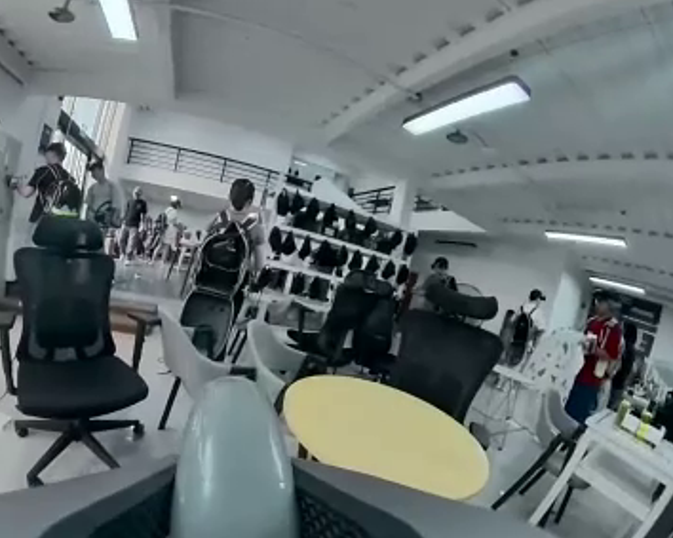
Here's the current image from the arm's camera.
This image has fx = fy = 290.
Find which of the surface at column 350, row 428 and the surface at column 135, row 164 lies farther from the camera.
=> surface at column 135, row 164
Find which of the surface at column 33, row 97 and the surface at column 208, row 329 lies farther from the camera.
=> surface at column 33, row 97
Find which of the surface at column 18, row 438 and the surface at column 383, row 101 lies farther from the camera.
=> surface at column 383, row 101
What's the distance from my viewpoint to the surface at column 468, row 497? Answer in metres. Just the number.
=> 0.50
